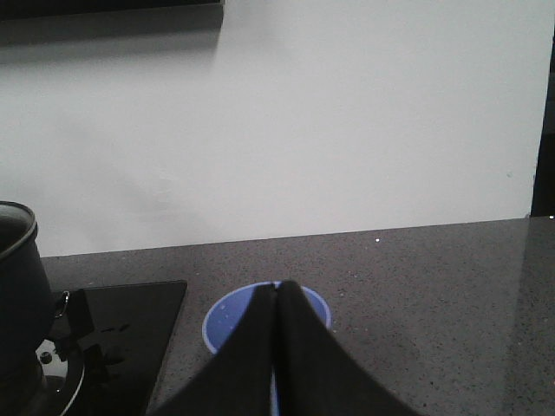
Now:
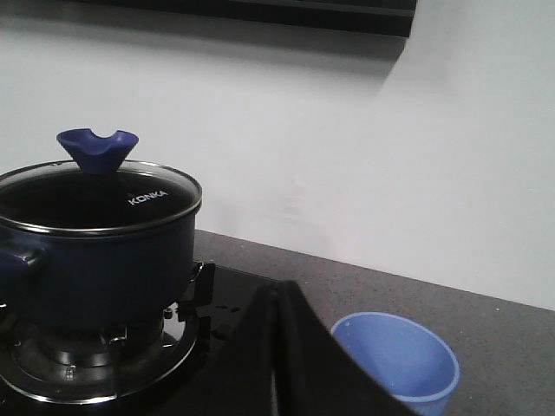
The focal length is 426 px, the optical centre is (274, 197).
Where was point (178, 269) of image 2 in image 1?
[30, 310]
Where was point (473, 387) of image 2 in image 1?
[366, 319]
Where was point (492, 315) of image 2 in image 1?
[373, 246]
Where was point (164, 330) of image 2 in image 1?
[46, 376]
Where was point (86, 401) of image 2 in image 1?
out of view
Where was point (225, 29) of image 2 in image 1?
[27, 31]
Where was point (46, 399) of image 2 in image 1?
out of view
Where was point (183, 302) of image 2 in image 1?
[61, 339]
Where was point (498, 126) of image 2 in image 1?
[331, 73]
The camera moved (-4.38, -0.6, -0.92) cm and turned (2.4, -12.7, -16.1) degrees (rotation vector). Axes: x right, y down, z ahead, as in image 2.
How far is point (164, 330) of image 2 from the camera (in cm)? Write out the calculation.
In image 1: (46, 376)
Lens distortion: small
Without the rotation = (46, 376) rotated by (-2.4, 12.7, 16.1) degrees = (115, 326)
Parallax in x = 115 - 164 = -49 px
Pixels from centre = 115 - 274 = -159 px
Depth = (focal length * move right - pixels from centre * move ahead) / parallax = (426 * (-4.38) - (-159) * (-0.92)) / (-49) = (-1865.88 - 146.28) / (-49) = -2012.16 / (-49) = 41.1 cm
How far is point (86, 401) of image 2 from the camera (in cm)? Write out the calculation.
In image 1: out of view, so can't triangulate
Depth by eye: about 33.4 cm
